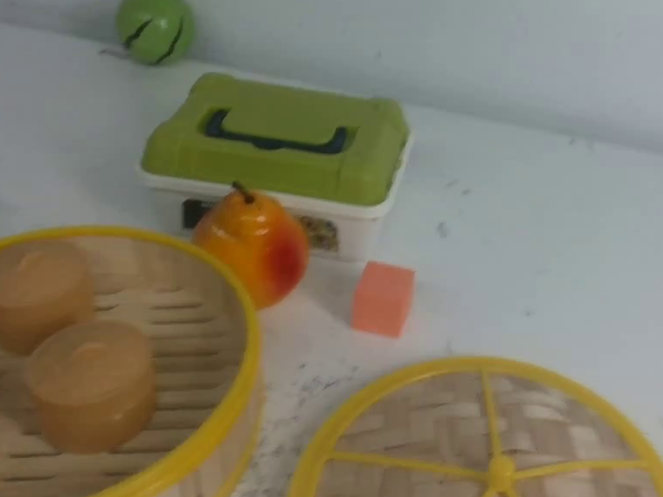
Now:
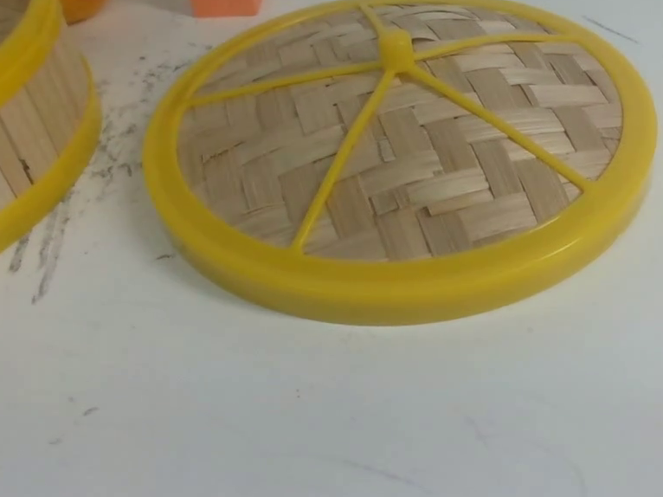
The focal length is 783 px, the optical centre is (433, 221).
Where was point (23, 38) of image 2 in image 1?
[229, 405]
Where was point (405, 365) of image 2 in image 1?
out of view
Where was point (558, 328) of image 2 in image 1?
out of view
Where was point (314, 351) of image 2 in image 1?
out of view
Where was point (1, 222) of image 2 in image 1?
out of view
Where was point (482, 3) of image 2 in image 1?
[581, 401]
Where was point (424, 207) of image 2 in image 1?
out of view
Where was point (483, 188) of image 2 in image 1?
out of view
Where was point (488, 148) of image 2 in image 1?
out of view
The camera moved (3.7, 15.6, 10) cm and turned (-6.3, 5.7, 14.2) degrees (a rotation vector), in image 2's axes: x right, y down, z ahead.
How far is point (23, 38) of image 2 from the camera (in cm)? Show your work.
Match in image 1: (229, 405)
Lens distortion: small
With the camera's turn undone = (229, 405) rotated by (6.3, -5.7, -14.2) degrees = (192, 375)
Parallax in y = 375 - 38 = 337 px
Pixels from centre = 375 - 221 = 154 px
Depth = (focal length · move down - pixels from centre · move ahead) / parallax = (783 · 15.6 - 154 · 10) / 337 = (12214.8 - 1540) / 337 = 10674.8 / 337 = 31.7 cm
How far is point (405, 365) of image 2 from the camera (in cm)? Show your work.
Match in image 1: out of view, so can't triangulate
Estimated depth ≈ 27.1 cm
